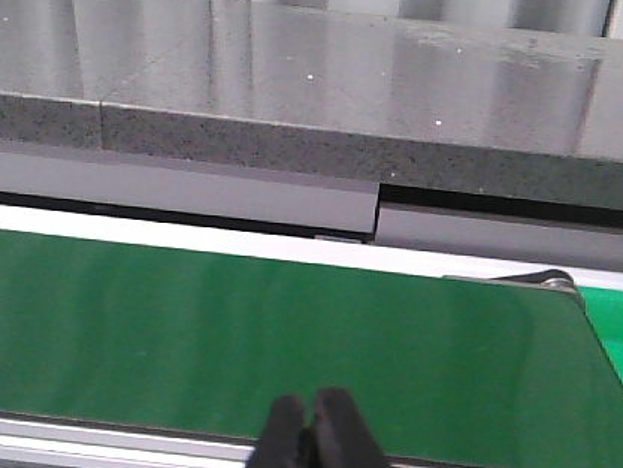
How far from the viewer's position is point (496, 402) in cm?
31.6

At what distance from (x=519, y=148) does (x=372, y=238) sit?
0.138 meters

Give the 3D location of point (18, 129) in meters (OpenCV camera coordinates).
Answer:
(-0.230, -0.082, 0.580)

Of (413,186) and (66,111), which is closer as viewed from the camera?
(66,111)

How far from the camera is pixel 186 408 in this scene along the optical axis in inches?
11.54

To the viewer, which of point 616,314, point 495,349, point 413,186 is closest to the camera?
point 495,349

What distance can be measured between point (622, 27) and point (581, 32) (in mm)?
57

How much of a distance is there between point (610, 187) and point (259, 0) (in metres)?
0.697

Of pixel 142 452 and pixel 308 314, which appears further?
pixel 308 314

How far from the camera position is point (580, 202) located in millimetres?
573

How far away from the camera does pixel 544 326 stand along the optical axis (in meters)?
0.378

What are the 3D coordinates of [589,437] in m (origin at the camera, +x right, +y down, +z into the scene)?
(0.113, 0.083, 0.300)

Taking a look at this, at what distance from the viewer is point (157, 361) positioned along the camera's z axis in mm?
321

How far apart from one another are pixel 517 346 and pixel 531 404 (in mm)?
46

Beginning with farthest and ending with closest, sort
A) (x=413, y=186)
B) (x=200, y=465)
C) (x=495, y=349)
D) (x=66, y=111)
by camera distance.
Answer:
(x=413, y=186) → (x=66, y=111) → (x=495, y=349) → (x=200, y=465)

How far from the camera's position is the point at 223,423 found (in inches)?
11.29

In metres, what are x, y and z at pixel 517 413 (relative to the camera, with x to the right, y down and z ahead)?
(0.087, 0.076, 0.311)

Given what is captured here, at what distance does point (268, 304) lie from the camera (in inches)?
14.66

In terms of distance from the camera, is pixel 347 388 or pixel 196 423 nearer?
pixel 196 423

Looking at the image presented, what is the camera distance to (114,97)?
586 mm

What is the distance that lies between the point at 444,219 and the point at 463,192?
0.036 metres

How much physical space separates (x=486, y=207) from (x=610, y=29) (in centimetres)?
67.6

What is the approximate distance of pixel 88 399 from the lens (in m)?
0.292
